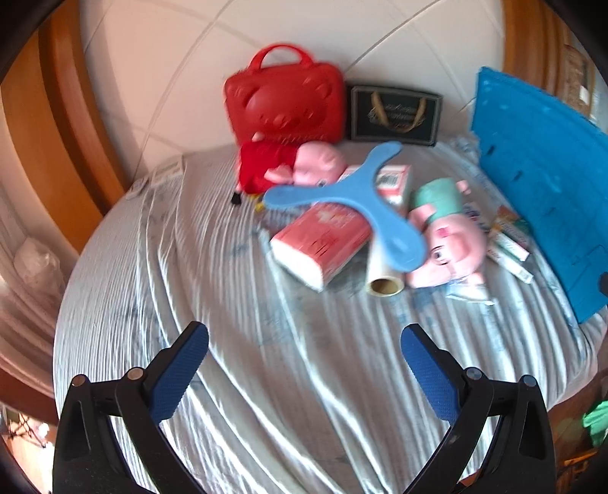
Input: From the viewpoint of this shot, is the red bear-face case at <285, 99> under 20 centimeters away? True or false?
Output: false
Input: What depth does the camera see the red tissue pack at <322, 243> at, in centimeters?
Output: Estimated at 28.5 centimeters.
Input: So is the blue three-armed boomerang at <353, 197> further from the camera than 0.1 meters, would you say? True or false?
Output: true
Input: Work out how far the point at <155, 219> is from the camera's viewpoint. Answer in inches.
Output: Maybe 17.7 inches.
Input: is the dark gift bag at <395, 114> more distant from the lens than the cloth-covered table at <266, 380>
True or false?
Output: true
